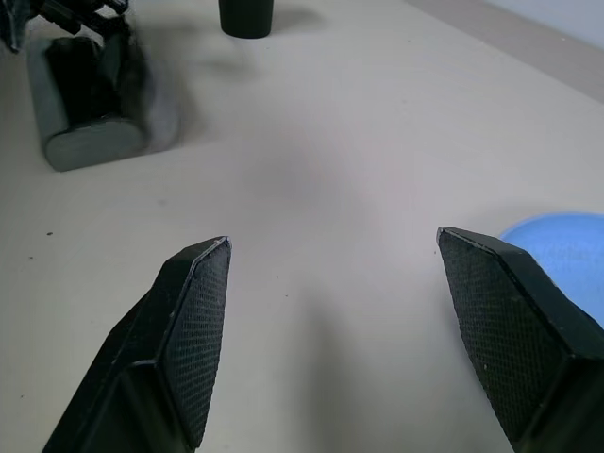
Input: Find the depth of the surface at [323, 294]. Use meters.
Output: Its depth is about 0.187 meters.
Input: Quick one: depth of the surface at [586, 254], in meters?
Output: Roughly 0.211 meters from the viewpoint.
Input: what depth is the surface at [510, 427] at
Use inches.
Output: Roughly 2.7 inches.
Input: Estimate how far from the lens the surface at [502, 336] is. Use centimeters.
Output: Roughly 7.1 centimeters.
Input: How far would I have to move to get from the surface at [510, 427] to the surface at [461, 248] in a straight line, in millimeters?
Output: Roughly 38 millimeters.
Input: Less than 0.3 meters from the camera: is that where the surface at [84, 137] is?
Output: Yes.
